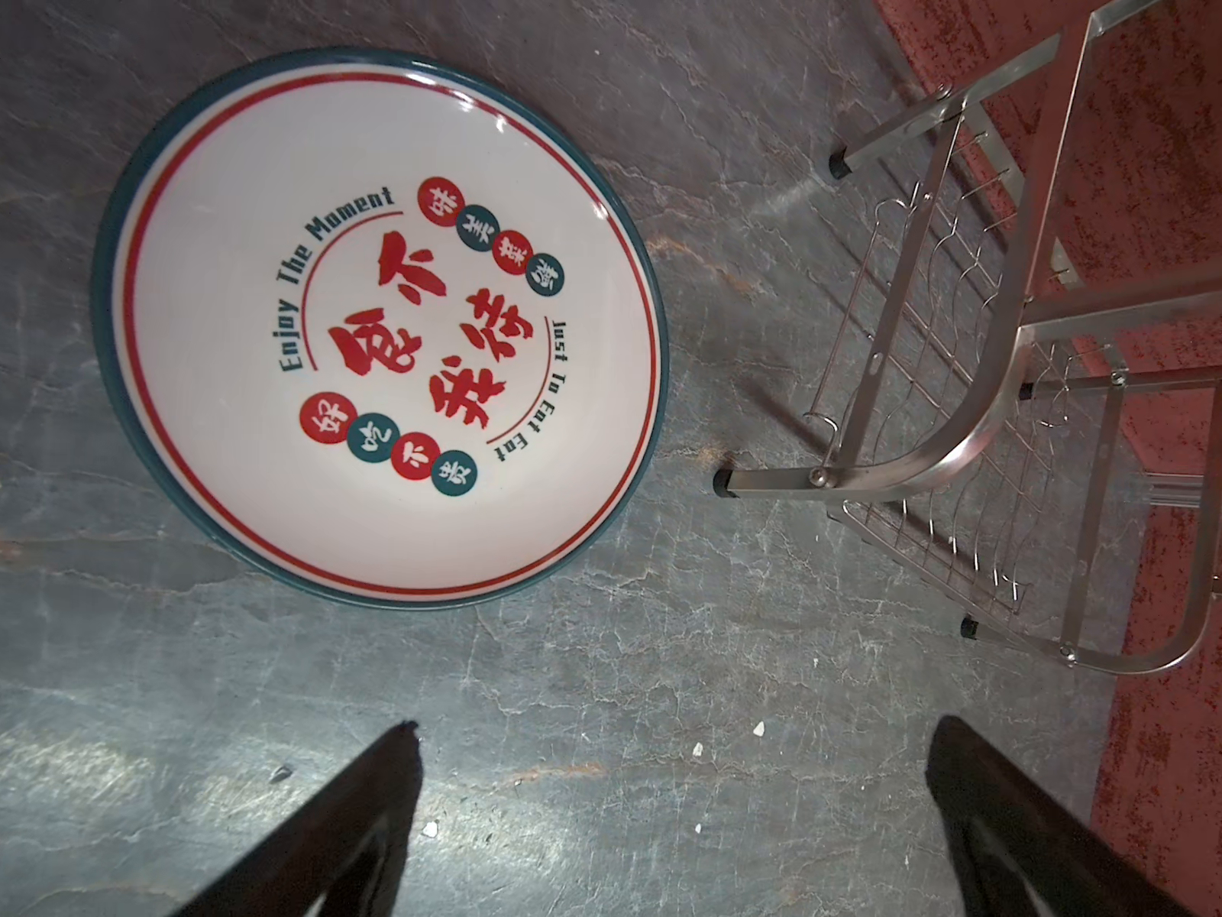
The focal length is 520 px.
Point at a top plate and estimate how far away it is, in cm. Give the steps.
Position in the image: (378, 319)
Opposite edges: (236, 552), (520, 106)
Size in pixels = √((520 − 236)² + (552 − 106)²) = 529 px
Actual size ≈ 19.2 cm
Depth = focal length × actual size / size in pixels = 520 × 19.2 / 529 = 18.9 cm
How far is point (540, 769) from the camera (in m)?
0.25
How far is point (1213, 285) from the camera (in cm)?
15.5
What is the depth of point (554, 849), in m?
0.26
